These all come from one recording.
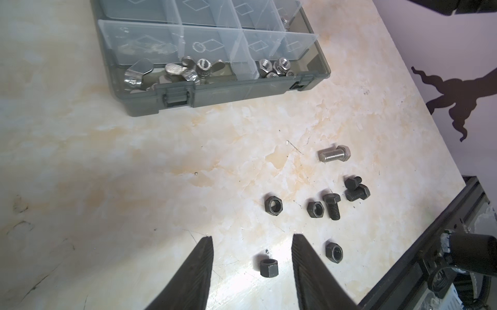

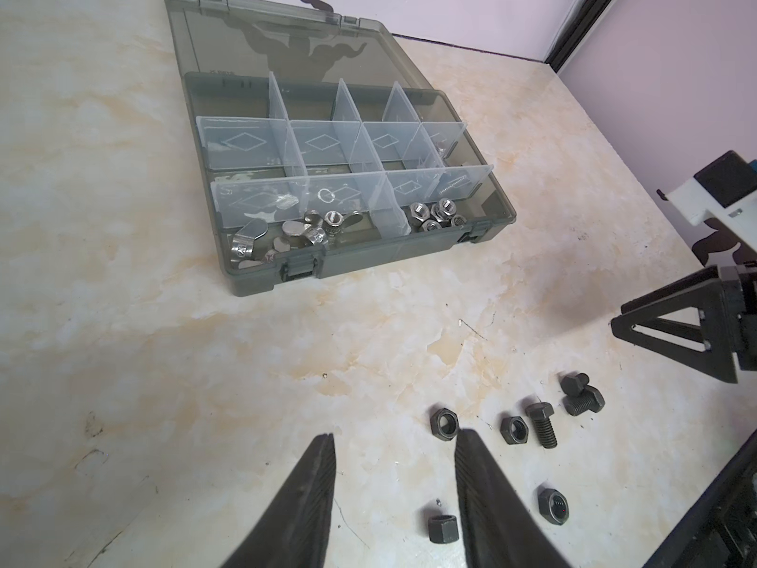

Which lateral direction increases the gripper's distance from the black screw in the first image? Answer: left
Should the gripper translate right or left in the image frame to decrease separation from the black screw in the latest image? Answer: right
